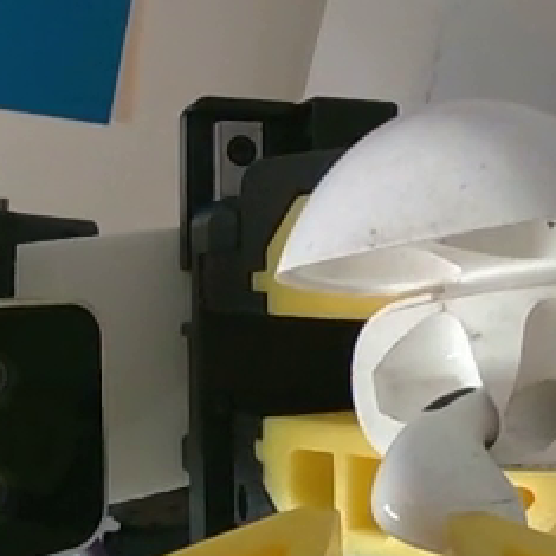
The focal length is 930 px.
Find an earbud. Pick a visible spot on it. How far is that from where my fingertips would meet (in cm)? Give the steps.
Where the fingertips would meet: at (394, 550), depth ≈ 9.4 cm
Earbud: at (436, 476), depth ≈ 9.7 cm
Ahead = object depth − fingertip depth = 9.7 − 9.4 = 0.3 cm
Right of the fingertips ≈ 0.4 cm
Down from the fingertips ≈ -0.7 cm
Distance = √(ahead² + right² + down²) = √(0.3² + 0.4² + (-0.7)²) = 0.9 cm
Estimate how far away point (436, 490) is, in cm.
9.5
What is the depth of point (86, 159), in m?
0.727
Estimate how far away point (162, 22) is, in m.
0.707
